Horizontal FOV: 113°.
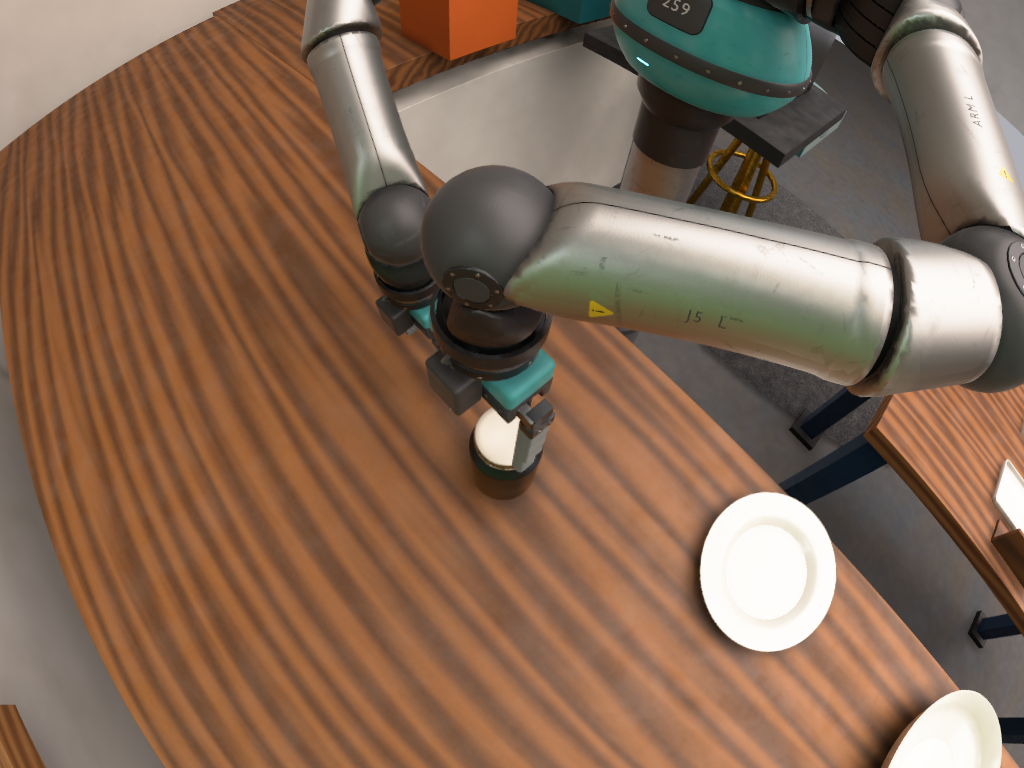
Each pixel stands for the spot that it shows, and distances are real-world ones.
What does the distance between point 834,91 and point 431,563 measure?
14.594ft

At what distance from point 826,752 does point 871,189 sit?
3.241 metres

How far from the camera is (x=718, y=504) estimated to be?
0.598 m

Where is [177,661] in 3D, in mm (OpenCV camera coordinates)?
(-399, 331, 468)

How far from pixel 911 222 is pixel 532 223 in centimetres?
345.8

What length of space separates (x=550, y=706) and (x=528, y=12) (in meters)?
1.510

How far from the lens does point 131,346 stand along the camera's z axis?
648mm

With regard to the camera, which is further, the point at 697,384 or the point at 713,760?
the point at 697,384

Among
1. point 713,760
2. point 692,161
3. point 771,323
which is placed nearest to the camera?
point 771,323

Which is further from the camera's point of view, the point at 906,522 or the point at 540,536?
the point at 906,522

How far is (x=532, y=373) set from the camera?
0.310 metres

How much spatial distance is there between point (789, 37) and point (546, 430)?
43.6 centimetres

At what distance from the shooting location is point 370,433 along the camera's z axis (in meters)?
0.616

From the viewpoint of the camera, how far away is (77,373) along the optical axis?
0.622 meters

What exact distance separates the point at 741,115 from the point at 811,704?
0.695 m

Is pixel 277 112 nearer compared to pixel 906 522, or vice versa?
pixel 277 112

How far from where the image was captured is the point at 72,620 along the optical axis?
1120 millimetres

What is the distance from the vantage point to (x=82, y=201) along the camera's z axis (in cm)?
79.2

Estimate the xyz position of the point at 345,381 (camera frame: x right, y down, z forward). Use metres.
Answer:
(-0.214, -0.003, 0.644)

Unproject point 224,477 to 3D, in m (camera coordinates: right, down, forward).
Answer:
(-0.360, 0.117, 0.576)

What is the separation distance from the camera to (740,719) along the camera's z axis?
1.570ft

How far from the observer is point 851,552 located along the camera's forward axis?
1565 mm

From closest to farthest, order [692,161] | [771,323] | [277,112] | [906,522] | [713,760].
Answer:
[771,323] < [713,760] < [692,161] < [277,112] < [906,522]
